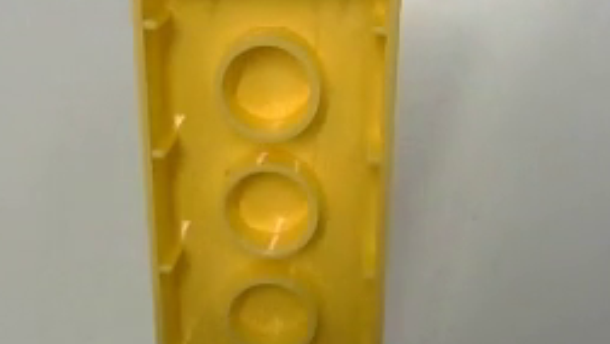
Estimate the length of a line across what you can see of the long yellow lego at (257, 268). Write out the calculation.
Physical size ≈ 3.1 cm
Endpoints: (153, 268), (383, 268)
Apparent size = 383 − 153 = 230 px
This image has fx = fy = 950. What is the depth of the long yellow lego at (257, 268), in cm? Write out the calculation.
Depth = focal length × physical size ÷ apparent size = 950 × 3.1 ÷ 230 = 12.8 cm
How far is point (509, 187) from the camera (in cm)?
20.9
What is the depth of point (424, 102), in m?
0.21
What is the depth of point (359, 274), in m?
0.13
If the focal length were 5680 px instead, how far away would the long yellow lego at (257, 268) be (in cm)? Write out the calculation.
Depth = focal length × physical size ÷ apparent size = 5680 × 3.1 ÷ 230 = 76.6 cm
